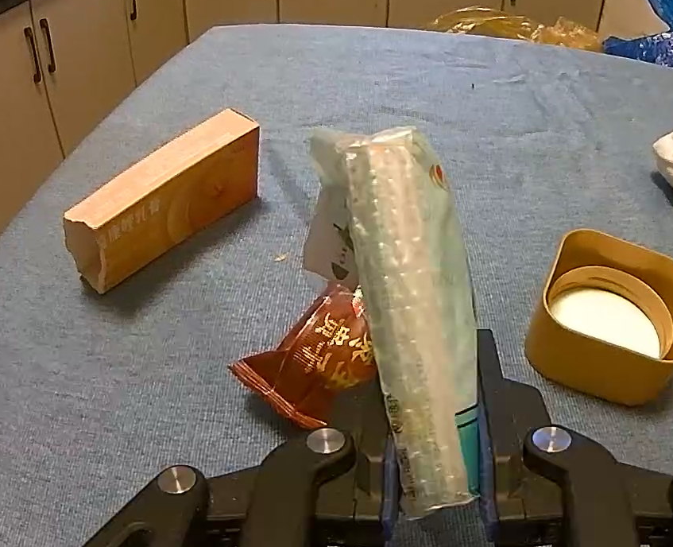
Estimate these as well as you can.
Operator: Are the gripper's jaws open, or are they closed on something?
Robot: Closed on an object
Operator: How far is the pale green tissue pack at (x=409, y=292) from me, looking through this camera? No need to be exact. Tell me briefly.
Robot: That's 9 cm.
Operator: Give me the range from the camera to the red snack wrapper at (x=306, y=362). No need to be exact. Tell me briefly.
Robot: Maybe 15 cm.
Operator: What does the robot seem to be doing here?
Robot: Picking up a packet from a table
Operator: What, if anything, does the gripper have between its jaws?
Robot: It is holding a pale green, translucent plastic packet.
